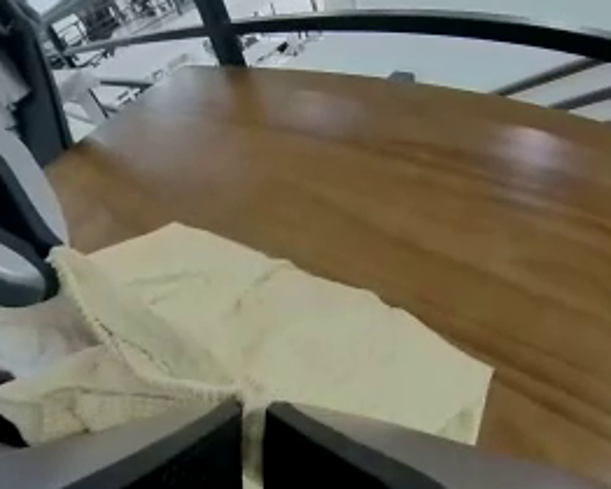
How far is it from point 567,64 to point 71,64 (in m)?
2.62

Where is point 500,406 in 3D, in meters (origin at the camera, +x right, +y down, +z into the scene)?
(0.115, 0.094, 0.186)

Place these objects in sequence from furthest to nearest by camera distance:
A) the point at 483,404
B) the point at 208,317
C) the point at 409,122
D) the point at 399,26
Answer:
the point at 399,26 → the point at 409,122 → the point at 208,317 → the point at 483,404

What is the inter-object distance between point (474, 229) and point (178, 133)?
0.43 metres

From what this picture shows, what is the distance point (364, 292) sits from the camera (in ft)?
0.84

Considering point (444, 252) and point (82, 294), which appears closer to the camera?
point (82, 294)

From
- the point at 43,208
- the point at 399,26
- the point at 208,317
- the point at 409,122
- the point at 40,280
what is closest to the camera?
the point at 40,280

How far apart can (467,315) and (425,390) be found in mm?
64

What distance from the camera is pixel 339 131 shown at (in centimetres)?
39.9

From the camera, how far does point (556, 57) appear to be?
56.81 inches

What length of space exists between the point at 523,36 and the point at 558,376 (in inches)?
16.13

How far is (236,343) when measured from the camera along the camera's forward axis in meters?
0.22

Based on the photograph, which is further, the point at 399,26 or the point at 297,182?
the point at 399,26

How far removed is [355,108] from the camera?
0.43 meters

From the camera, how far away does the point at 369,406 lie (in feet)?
0.60

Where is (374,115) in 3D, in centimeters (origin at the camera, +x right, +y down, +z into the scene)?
(8.5, -15.4, 40.5)

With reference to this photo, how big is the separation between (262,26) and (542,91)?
1705 mm

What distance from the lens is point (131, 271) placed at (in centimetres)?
29.7

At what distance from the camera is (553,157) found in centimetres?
29.8

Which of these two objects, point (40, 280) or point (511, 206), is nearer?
point (40, 280)

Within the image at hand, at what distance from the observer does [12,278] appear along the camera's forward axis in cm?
10.9

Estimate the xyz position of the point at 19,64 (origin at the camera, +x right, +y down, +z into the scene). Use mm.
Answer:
(-650, -420, 593)

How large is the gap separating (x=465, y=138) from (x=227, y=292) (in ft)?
0.92
